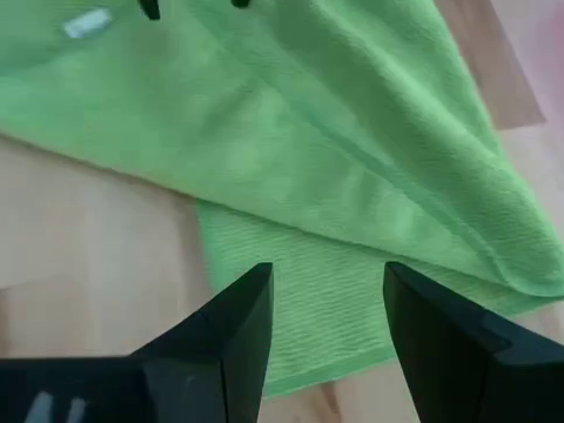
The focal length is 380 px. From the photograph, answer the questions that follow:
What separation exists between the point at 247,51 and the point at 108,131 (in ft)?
0.249

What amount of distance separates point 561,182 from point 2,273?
251mm

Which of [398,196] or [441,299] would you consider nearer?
[441,299]

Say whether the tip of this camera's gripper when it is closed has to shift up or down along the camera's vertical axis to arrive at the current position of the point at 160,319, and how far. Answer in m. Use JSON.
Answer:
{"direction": "down", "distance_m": 0.024}

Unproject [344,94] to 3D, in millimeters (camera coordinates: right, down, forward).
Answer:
(30, -55, 179)

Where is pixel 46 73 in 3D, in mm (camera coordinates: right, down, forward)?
(-112, -66, 183)

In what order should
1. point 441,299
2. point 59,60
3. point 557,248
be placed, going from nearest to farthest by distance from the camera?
point 441,299 → point 557,248 → point 59,60

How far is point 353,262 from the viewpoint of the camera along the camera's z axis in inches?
6.34

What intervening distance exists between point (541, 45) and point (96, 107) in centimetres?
23.0

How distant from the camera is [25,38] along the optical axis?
0.615 feet

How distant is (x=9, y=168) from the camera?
0.565 feet

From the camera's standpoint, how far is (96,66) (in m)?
0.179

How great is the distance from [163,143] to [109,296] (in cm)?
6.9

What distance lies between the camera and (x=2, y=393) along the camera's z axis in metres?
0.036

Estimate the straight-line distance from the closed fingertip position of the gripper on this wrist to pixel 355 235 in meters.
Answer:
0.058

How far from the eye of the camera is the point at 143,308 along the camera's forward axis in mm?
154

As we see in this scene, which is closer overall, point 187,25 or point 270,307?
point 270,307

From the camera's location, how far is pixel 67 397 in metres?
0.036

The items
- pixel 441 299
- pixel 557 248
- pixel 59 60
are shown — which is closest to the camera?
pixel 441 299

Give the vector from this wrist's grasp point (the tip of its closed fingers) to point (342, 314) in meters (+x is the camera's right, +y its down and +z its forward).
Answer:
(0.011, 0.023, 0.045)

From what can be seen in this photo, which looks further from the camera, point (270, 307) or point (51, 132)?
point (51, 132)

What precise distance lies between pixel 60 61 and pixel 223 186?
10.0 centimetres

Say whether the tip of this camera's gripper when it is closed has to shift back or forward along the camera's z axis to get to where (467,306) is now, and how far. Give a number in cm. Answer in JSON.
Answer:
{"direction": "back", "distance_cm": 3.5}

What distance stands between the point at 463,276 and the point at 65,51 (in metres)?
0.210

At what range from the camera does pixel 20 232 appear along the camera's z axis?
0.163m

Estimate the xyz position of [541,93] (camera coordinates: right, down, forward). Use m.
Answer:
(0.134, -0.061, 0.191)

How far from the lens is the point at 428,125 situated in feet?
0.553
